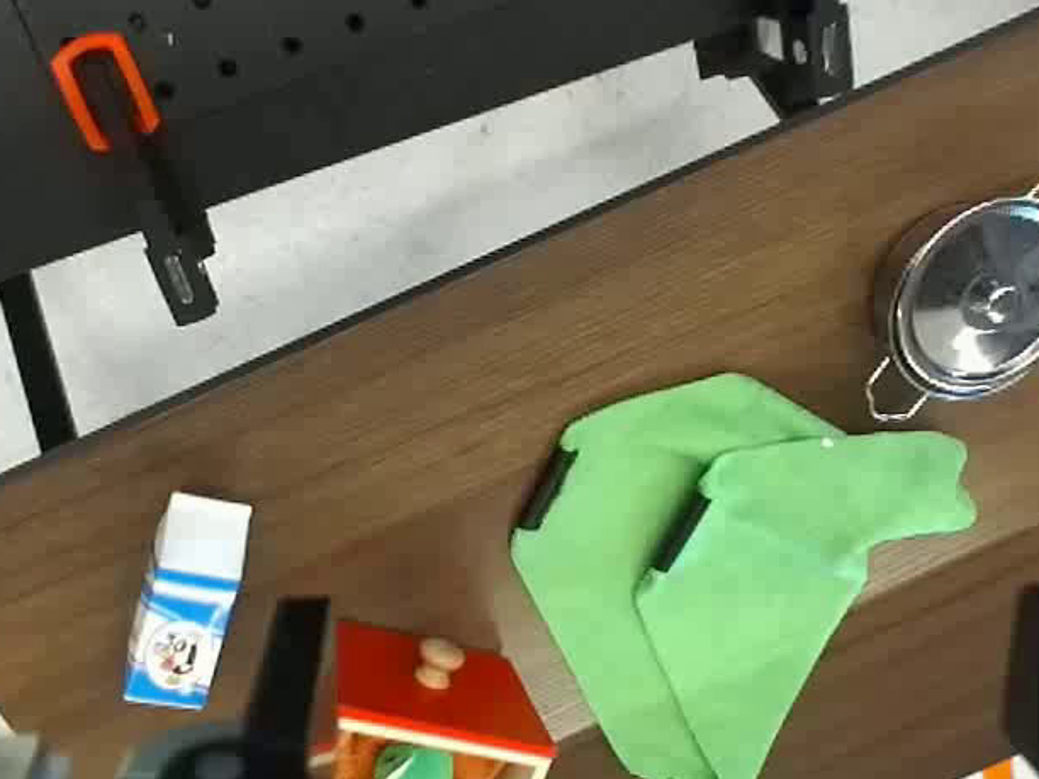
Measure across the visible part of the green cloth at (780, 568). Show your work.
Physical span ≈ 18.9 cm
Edge pixels: (675, 697), (891, 433)
Apparent span = √((891 − 675)² + (697 − 433)²) = 341 px
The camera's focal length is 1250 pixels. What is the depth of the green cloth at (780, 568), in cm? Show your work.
Depth = focal length × physical span ÷ apparent span = 1250 × 18.9 ÷ 341 = 69.3 cm
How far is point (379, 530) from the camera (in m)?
0.633
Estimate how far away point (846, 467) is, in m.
0.661
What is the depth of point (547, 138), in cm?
133.3
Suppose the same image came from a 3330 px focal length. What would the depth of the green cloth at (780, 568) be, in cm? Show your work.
Depth = focal length × physical span ÷ apparent span = 3330 × 18.9 ÷ 341 = 184.6 cm
